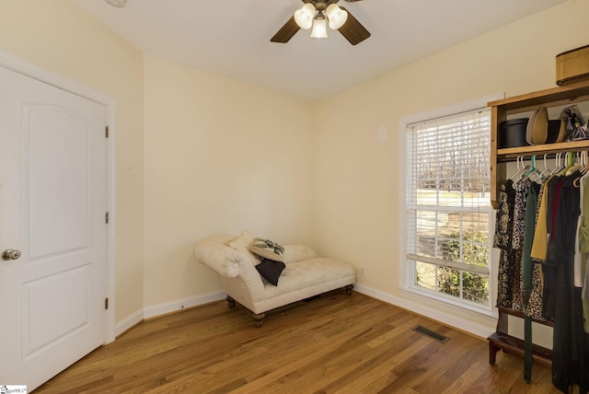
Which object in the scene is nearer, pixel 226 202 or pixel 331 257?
pixel 226 202

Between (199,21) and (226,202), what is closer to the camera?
(199,21)

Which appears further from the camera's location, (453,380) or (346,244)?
(346,244)

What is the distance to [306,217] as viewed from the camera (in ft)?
14.0

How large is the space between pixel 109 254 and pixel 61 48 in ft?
5.61

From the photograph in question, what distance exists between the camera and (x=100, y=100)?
229 centimetres

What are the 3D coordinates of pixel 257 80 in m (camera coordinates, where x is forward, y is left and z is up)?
(3.49, 0.50, 1.56)

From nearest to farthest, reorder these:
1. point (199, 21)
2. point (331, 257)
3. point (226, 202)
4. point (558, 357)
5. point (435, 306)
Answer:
1. point (558, 357)
2. point (199, 21)
3. point (435, 306)
4. point (226, 202)
5. point (331, 257)

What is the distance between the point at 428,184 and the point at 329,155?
1563 millimetres

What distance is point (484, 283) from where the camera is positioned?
2594mm

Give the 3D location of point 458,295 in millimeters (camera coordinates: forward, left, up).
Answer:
(2779, -1752, -1045)

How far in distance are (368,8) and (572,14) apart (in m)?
1.54

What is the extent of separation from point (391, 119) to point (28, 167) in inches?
134

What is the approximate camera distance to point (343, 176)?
3852 mm

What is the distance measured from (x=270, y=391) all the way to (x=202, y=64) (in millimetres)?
3286

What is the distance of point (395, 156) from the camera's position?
318 centimetres

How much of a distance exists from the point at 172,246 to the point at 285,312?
4.98 feet

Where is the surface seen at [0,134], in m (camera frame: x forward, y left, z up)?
(1.61, 1.82, 0.38)

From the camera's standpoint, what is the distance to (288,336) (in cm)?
252

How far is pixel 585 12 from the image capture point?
1936mm

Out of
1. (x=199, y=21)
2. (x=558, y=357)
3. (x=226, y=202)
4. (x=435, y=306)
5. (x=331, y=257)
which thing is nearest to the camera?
(x=558, y=357)

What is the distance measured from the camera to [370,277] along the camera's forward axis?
11.4 feet

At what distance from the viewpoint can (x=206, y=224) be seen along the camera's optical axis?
3.26 meters
